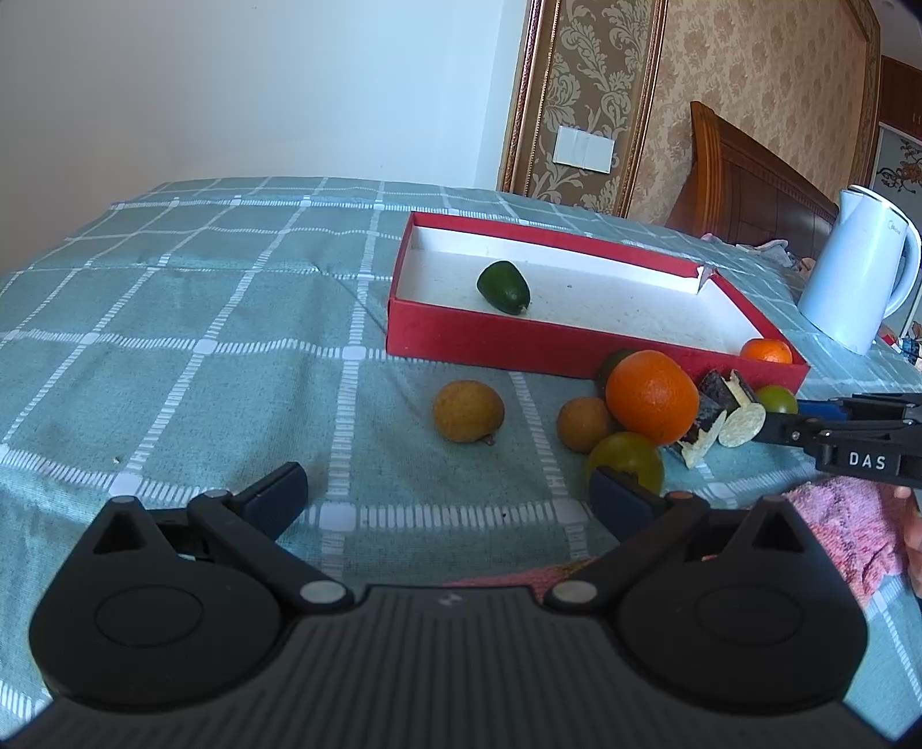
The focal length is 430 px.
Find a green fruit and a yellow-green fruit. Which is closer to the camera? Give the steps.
Green fruit: at (501, 282), depth ≈ 27.8 cm
Yellow-green fruit: at (468, 409), depth ≈ 17.6 cm
Depths: 17.6 < 27.8
Answer: yellow-green fruit
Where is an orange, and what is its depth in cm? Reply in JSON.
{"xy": [651, 396], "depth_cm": 15.7}
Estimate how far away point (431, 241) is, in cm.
37.4
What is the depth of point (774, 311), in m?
0.45
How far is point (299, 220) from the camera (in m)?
0.41
